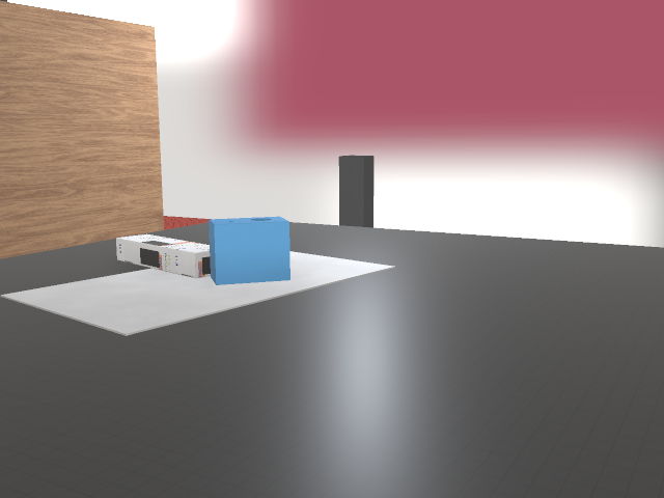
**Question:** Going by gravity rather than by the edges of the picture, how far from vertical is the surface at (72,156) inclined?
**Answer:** 0°

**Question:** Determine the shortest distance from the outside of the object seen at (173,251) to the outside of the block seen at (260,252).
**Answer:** 4 mm

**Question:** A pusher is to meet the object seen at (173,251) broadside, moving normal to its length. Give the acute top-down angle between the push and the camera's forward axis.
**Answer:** 44°

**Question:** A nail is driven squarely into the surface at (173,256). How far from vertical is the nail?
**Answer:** 90°

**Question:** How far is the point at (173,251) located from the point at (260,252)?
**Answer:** 107 mm

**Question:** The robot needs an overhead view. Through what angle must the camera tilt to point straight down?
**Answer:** 81°

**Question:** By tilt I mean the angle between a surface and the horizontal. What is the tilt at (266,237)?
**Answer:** 90°

